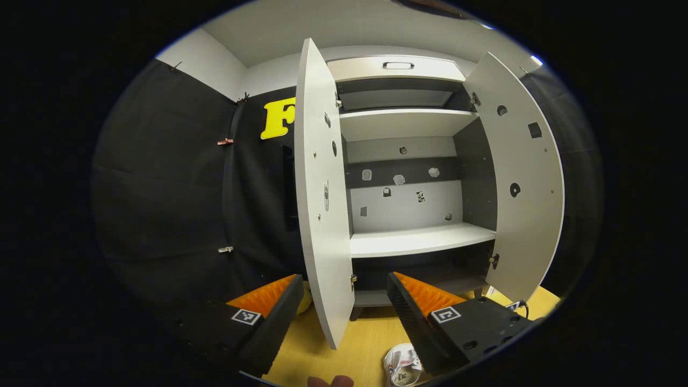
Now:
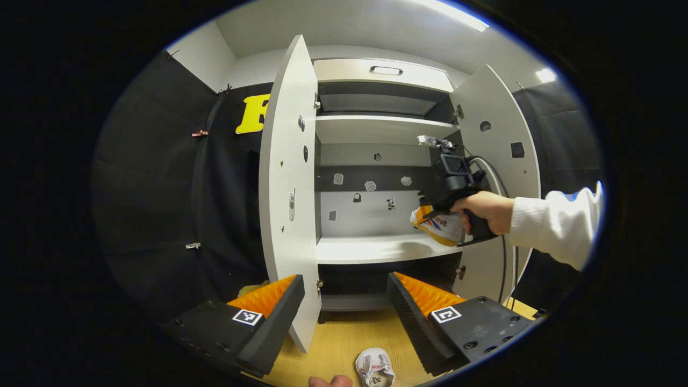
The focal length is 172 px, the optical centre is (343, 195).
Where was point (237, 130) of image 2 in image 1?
[262, 135]
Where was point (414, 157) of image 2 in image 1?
[439, 147]
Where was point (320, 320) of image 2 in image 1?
[352, 316]
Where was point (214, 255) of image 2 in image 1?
[247, 258]
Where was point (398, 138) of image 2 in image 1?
[420, 130]
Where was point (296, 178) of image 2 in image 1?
[329, 170]
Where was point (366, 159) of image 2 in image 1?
[392, 153]
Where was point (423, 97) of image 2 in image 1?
[438, 88]
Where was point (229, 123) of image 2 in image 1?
[253, 129]
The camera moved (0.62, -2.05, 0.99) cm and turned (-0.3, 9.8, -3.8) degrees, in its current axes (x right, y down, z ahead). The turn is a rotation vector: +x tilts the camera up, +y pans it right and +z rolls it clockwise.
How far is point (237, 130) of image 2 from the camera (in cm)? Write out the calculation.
Match in image 1: (262, 135)
Lens distortion: too large to triangulate
Depth: about 80.9 cm
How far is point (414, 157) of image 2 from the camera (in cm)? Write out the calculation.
Match in image 1: (439, 147)
Lens distortion: too large to triangulate
Depth: about 68.7 cm
